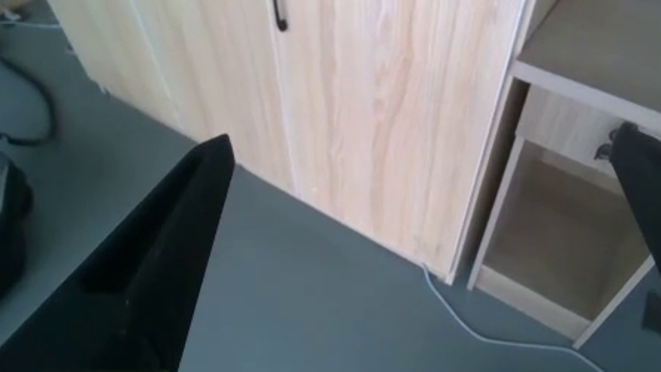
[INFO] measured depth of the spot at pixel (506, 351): 96.9cm
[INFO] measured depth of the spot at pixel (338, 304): 104.1cm
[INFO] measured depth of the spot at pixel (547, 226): 100.9cm
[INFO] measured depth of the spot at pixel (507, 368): 95.3cm
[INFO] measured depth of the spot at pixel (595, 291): 92.1cm
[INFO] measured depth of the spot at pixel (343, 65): 77.3cm
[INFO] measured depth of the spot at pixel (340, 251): 111.1cm
